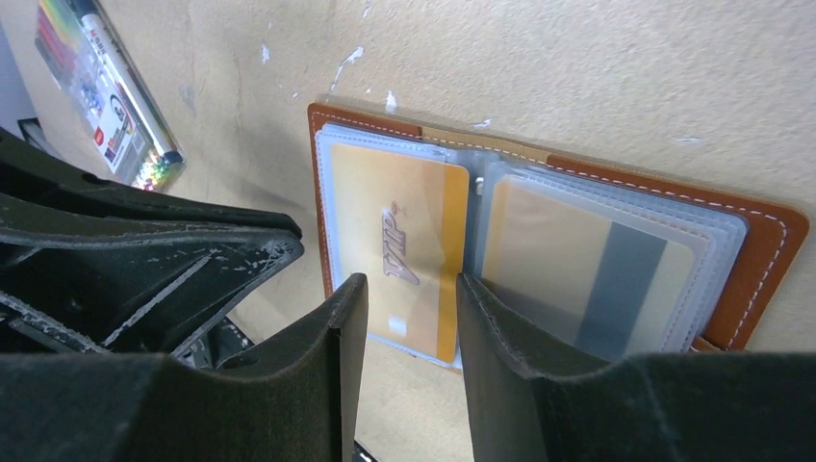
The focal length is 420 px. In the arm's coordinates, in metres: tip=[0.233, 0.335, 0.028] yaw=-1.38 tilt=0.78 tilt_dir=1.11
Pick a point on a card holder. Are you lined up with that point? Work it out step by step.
Card holder: at (636, 259)
Spot straight below the gripper: (427, 269)
Error right in the picture ≈ 0.067 m
Error up in the picture ≈ 0.026 m
Picture right, in the arm's axes = (cos(yaw), sin(yaw)) = (cos(-1.38), sin(-1.38)) = (0.190, -0.982)
Picture up, in the arm's axes = (-sin(yaw), cos(yaw)) = (0.982, 0.190)
Move = error right × picture right + error up × picture up = 0.067 × (0.190, -0.982) + 0.026 × (0.982, 0.190) = (0.038, -0.061) m
New position = tip + move = (0.233, 0.335) + (0.038, -0.061) = (0.271, 0.274) m
Distance to move = √(0.038² + (-0.061)²) = 0.072 m
Lined up (within 0.02 m)? 0.072 ≥ 0.02, so no
